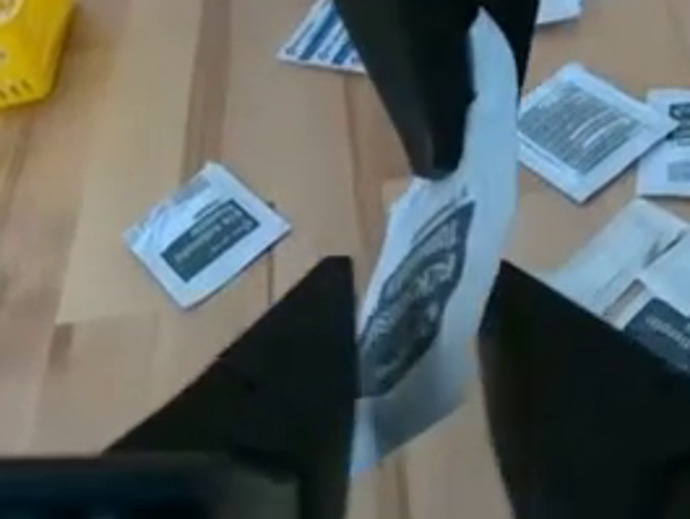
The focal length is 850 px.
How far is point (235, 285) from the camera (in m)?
0.32
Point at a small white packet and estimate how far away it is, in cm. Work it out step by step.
Location: (214, 228)
Opposite edges: (154, 277), (251, 194)
Apparent size = sqrt((251 - 154)^2 + (277 - 194)^2) = 128 px
True size: about 5.0 cm
Distance from the camera = focal length * true size / apparent size = 850 * 5.0 / 128 = 33.2 cm
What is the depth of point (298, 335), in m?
0.08
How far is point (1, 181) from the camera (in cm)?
38.9
